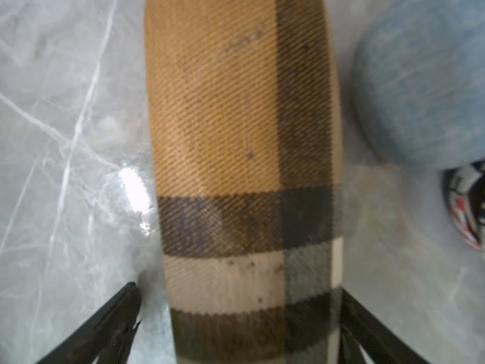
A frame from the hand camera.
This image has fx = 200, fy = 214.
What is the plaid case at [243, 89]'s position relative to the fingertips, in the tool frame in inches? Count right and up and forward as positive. 0.1, 3.3, 0.1
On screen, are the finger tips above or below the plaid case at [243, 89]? below
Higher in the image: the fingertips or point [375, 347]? the fingertips
